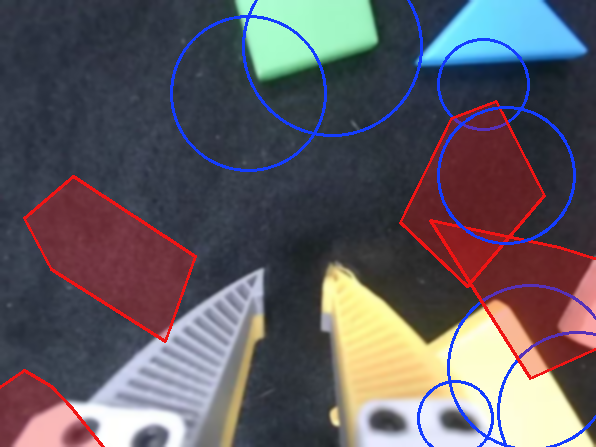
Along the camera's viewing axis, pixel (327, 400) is 0.151 meters out.
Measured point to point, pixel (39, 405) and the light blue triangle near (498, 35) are 0.203 meters apart.
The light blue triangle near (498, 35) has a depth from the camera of 0.125 meters.
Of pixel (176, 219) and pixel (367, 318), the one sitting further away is pixel (176, 219).
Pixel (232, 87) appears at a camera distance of 0.139 meters.
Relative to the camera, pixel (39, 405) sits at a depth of 0.159 meters.
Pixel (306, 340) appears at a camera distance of 0.148 meters.
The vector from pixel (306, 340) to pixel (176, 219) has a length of 0.062 meters.
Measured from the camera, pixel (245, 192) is 0.143 meters away.
